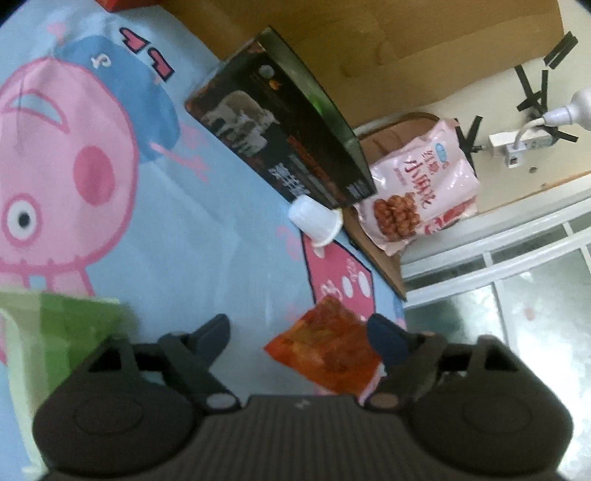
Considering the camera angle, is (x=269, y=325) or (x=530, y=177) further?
(x=530, y=177)

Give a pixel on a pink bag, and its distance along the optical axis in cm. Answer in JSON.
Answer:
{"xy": [421, 185], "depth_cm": 41.6}

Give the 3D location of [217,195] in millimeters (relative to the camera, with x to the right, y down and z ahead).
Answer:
(-64, -45, 199)

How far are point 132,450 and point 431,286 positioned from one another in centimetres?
70.6

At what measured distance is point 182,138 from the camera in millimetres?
181

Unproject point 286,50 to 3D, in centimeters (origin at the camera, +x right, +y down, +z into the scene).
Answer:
(-1.8, -23.5, 25.5)

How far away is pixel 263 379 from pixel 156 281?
0.325 ft

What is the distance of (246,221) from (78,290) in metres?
0.143

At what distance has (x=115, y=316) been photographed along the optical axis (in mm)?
106

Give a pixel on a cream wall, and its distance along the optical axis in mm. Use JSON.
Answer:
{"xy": [514, 114], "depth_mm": 356}

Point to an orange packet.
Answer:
(328,355)

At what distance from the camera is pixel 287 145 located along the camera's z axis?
23.3cm

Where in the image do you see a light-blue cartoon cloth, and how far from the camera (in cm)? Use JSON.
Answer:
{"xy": [207, 236], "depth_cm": 17.8}

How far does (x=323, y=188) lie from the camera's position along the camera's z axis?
277mm

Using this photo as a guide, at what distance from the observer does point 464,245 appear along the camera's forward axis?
0.659 m

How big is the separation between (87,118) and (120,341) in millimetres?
133

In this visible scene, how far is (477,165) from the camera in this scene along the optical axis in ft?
1.586

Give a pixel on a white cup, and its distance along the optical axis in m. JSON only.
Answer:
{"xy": [316, 220], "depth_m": 0.273}

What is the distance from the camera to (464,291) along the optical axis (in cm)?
59.4

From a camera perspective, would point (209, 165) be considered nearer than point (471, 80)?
Yes

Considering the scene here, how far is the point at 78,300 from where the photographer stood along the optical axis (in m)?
0.091

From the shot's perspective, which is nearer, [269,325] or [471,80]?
[269,325]

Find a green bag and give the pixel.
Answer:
(55, 333)
